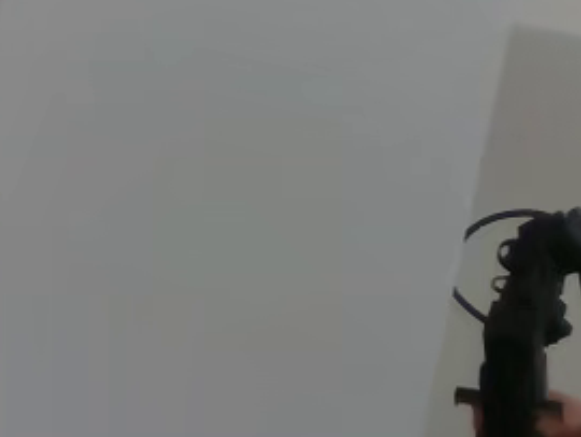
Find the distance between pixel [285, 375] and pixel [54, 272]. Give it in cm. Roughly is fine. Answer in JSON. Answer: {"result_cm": 18}
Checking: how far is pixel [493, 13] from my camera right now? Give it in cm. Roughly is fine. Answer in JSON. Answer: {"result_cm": 104}
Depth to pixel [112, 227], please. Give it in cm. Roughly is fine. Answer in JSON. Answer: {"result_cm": 94}
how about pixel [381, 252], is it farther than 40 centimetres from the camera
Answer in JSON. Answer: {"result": true}
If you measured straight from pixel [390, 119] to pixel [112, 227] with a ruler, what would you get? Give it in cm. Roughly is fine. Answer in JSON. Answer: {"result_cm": 23}
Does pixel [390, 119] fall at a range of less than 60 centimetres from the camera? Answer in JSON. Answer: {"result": false}
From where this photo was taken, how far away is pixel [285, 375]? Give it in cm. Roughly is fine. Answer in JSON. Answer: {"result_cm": 92}
